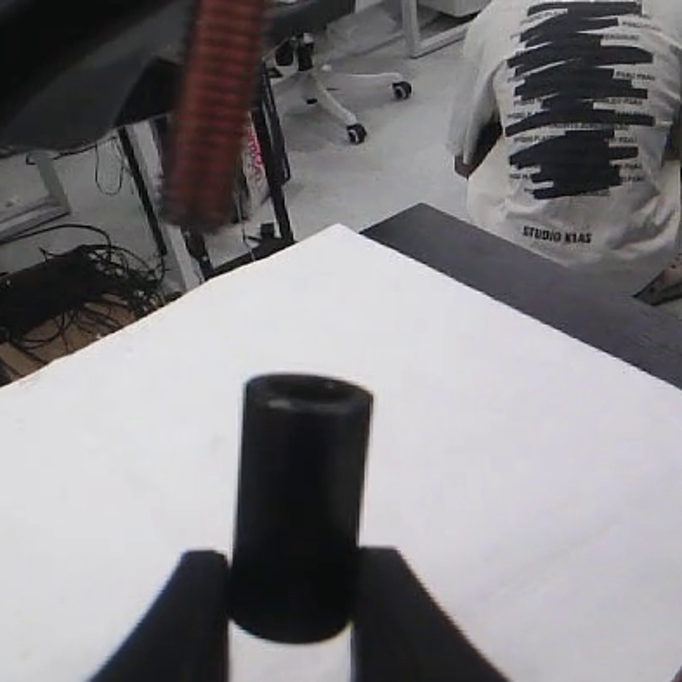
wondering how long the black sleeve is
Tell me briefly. Judging from the image, the black sleeve is about 3.7 centimetres long.
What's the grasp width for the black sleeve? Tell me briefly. In reality, the black sleeve is 1.7 centimetres wide.
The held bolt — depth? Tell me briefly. Looking through the camera, the held bolt is about 11.1 centimetres away.
